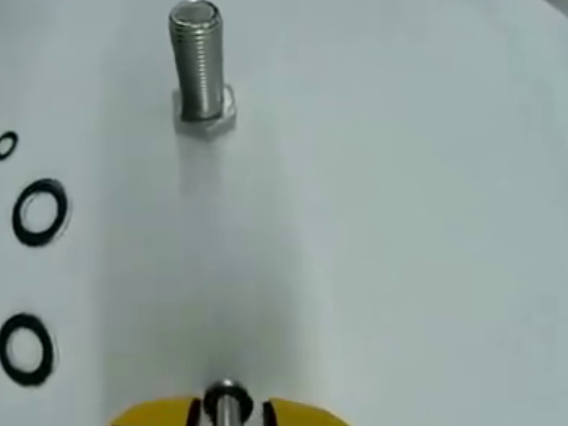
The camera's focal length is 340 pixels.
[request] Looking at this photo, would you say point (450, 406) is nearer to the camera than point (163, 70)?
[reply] Yes
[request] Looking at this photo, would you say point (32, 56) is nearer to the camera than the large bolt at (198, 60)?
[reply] No
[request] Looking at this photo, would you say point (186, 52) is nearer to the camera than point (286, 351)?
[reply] Yes
